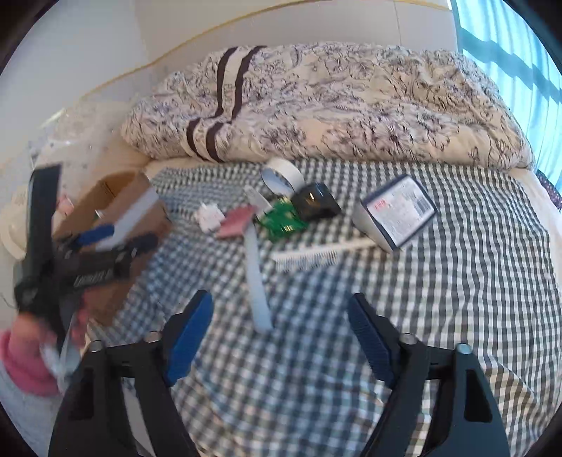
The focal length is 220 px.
Q: the surface at column 383, row 363 or the checked bed sheet located at column 457, row 281 nearer to camera
A: The surface at column 383, row 363, I think.
Q: how far away is the surface at column 365, row 162 from the checked bed sheet located at column 457, row 281
A: roughly 303 millimetres
Q: The surface at column 296, row 410 — depth?
A: The camera is 162 millimetres from the surface at column 296, row 410.
Q: Okay, the surface at column 259, row 100 versus the surface at column 394, row 71: which one's closer to the camera?
A: The surface at column 394, row 71, by the look of it.
Q: Measure the surface at column 383, row 363 to the surface at column 259, row 100, straight line.
A: roughly 777 millimetres
Q: The surface at column 300, row 80 or the surface at column 262, row 283, farther from camera?
A: My answer is the surface at column 300, row 80.
Q: Could you check if the surface at column 365, row 162 is closer to the camera than 200 millimetres? Reply YES or NO.
A: NO
Q: What is the Euclidean distance between the surface at column 262, row 283 and the surface at column 394, row 71?
A: It comes to 666 millimetres.
